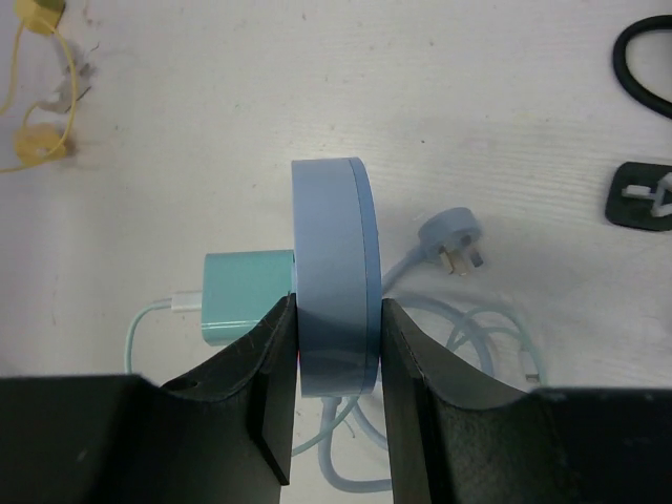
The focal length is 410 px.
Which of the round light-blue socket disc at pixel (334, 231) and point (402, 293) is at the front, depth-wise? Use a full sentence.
For the round light-blue socket disc at pixel (334, 231) versus point (402, 293), closer to the camera is the round light-blue socket disc at pixel (334, 231).
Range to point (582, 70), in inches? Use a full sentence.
Seen from the camera, point (582, 70) lies at a depth of 9.4 in.
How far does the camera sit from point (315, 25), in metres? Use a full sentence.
Point (315, 25) is at a depth of 0.312 m.
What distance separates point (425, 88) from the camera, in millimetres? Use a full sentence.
Point (425, 88) is at a depth of 279 mm.
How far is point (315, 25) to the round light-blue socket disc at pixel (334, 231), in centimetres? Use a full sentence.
The distance of point (315, 25) from the round light-blue socket disc at pixel (334, 231) is about 24.7 cm.
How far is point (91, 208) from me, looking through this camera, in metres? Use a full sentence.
In this image, the depth of point (91, 208) is roughly 0.446 m.
